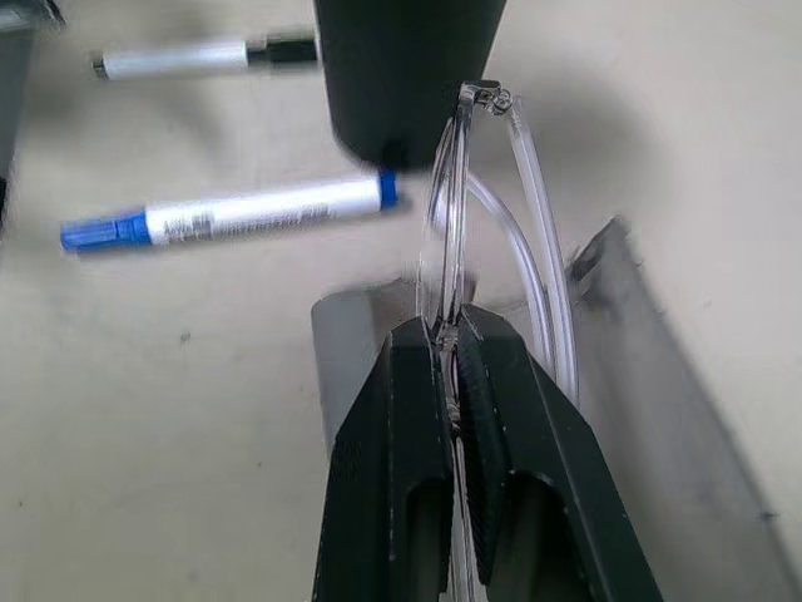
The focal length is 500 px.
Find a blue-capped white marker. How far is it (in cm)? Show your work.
Pixel: (310, 203)
Endpoints: (61, 241), (396, 191)
Size in the image = sqrt((396 - 61)^2 + (241 - 191)^2) = 339 px
Actual size ≈ 12.8 cm
Distance from the camera = focal length * actual size / size in the image = 500 * 12.8 / 339 = 18.9 cm
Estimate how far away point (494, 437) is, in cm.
6.3
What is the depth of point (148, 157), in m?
0.21
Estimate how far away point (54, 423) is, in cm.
15.9
